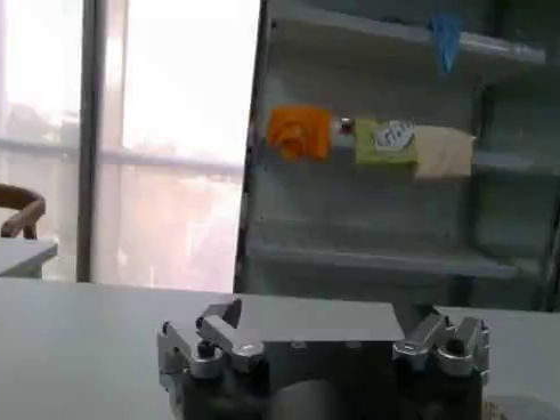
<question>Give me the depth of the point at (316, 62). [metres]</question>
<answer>1.46 meters.</answer>
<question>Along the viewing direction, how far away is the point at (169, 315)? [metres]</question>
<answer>0.50 meters.</answer>
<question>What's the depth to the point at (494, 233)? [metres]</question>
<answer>1.45 meters.</answer>
